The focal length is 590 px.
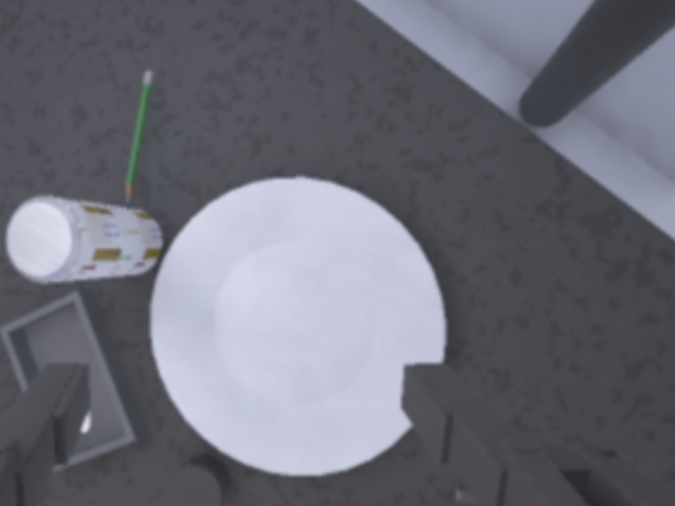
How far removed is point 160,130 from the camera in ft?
1.511

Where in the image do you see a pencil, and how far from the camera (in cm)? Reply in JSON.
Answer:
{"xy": [139, 132], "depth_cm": 45.5}

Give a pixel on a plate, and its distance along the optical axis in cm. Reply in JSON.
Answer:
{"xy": [294, 325], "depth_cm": 44.8}

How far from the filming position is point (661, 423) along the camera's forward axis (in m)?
0.431

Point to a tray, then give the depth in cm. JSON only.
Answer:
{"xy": [72, 344], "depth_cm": 46.6}

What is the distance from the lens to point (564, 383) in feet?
1.430

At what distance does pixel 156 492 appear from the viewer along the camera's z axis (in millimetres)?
462

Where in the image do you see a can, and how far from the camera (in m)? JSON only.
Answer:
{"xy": [79, 239], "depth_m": 0.331}

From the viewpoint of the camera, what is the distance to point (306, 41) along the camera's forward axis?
0.450 meters
